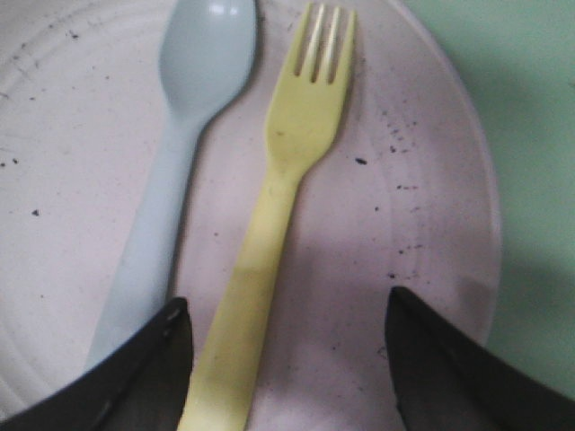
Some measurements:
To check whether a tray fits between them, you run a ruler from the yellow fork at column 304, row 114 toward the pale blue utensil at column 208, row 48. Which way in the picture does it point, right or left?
left

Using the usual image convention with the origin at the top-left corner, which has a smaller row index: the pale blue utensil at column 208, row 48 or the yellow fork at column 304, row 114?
the pale blue utensil

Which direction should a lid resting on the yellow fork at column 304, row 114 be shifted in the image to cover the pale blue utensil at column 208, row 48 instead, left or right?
left

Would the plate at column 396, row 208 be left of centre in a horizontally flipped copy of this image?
yes

